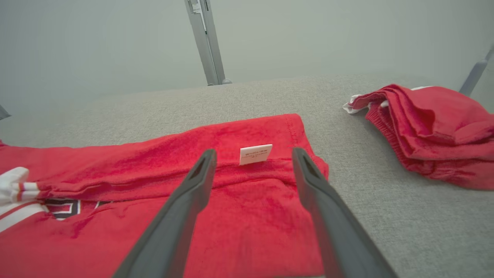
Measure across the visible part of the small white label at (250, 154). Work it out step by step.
Real size ≈ 3.0 cm
Edge pixels: (239, 157), (270, 151)
Apparent size = √((270 - 239)² + (157 - 151)²) = 32 px
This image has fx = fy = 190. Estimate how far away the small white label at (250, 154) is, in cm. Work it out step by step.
Depth = focal length · real size / apparent size = 190 · 3.0 / 32 = 17.8 cm
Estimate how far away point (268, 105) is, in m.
0.305
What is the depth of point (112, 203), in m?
0.185
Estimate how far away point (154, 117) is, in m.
0.319
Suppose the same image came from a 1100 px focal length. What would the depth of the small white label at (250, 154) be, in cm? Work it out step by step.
Depth = focal length · real size / apparent size = 1100 · 3.0 / 32 = 103.1 cm
